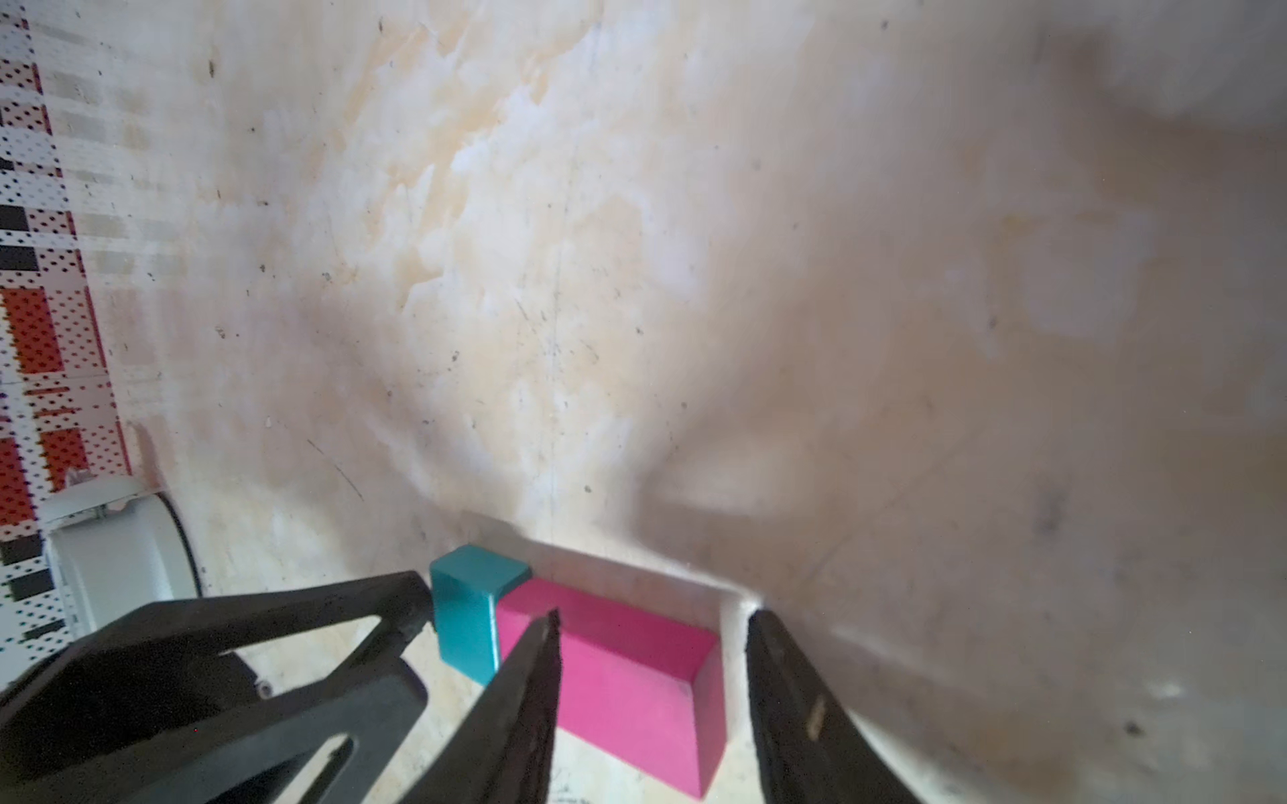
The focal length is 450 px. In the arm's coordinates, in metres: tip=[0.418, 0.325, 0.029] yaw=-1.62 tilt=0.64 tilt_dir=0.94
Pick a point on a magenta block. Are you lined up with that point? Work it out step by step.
Magenta block: pixel (627, 682)
Where the gripper would land if it went straight down: (664, 635)
Offset right in the image ≈ -0.007 m
Offset up in the image ≈ -0.009 m
Image right, in the arm's axes = (cos(yaw), sin(yaw)) = (cos(-1.62), sin(-1.62)) = (-0.049, -0.999)
Image up, in the arm's axes = (-sin(yaw), cos(yaw)) = (0.999, -0.049)
Move = offset right × image right + offset up × image up = -0.007 × (-0.049, -0.999) + (-0.009) × (0.999, -0.049) = (-0.009, 0.007) m
Goal = tip + move = (0.418, 0.325) + (-0.009, 0.007) = (0.409, 0.332) m
Distance to move = √((-0.009)² + 0.007²) = 0.011 m
Lined up (within 0.02 m)? 0.011 < 0.02, so yes
